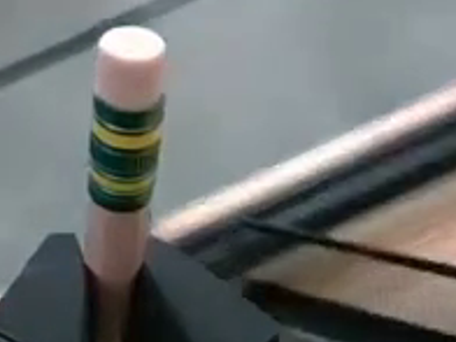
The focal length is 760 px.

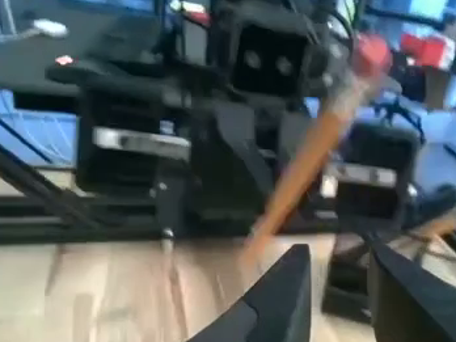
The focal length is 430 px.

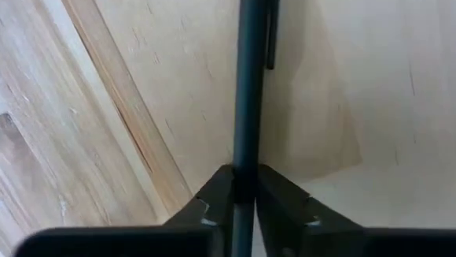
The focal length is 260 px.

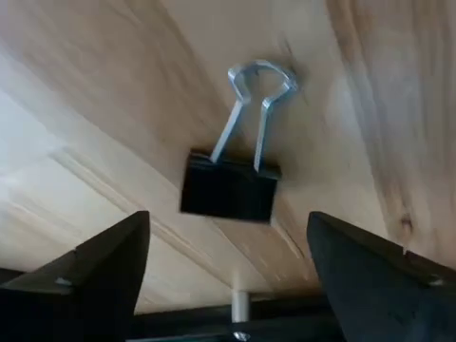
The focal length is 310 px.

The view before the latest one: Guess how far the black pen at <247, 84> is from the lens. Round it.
9 cm
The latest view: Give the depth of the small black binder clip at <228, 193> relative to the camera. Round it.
12 cm
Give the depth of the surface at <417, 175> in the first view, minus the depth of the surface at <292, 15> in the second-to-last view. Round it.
27 cm
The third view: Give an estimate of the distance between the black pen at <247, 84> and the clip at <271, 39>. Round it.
2 cm
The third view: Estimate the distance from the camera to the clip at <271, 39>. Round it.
10 cm
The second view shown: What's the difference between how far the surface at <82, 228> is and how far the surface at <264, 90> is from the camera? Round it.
28 cm
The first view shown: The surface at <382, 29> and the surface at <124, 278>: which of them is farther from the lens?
the surface at <382, 29>
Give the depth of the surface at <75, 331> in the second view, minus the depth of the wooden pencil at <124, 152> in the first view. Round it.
32 cm
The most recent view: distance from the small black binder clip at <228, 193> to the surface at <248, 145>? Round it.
2 cm
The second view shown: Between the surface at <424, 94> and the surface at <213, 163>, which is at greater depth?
the surface at <424, 94>
